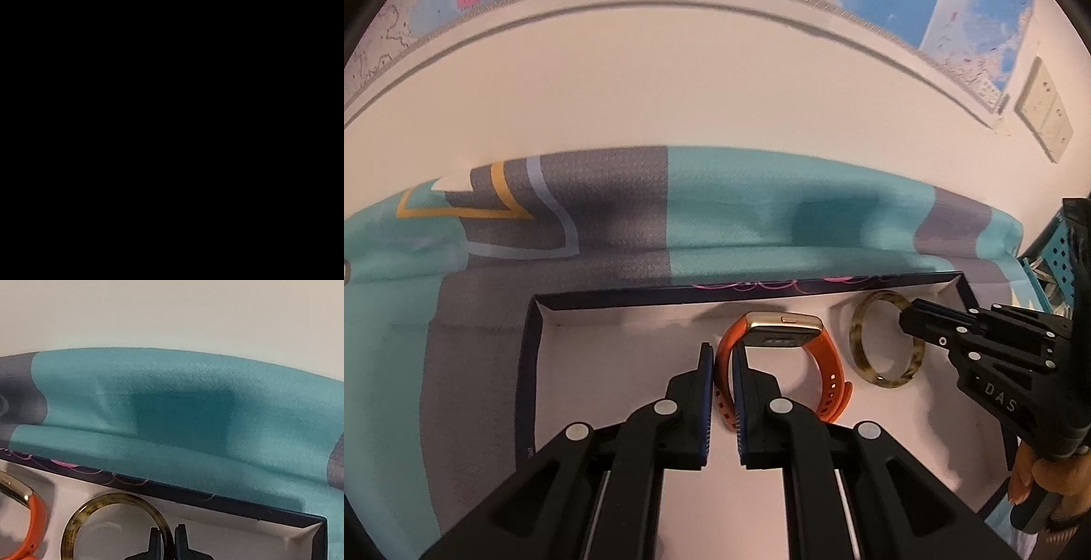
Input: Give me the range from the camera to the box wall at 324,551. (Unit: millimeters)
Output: 88
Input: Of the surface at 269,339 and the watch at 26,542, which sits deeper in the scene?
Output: surface at 269,339
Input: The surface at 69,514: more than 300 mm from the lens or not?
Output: no
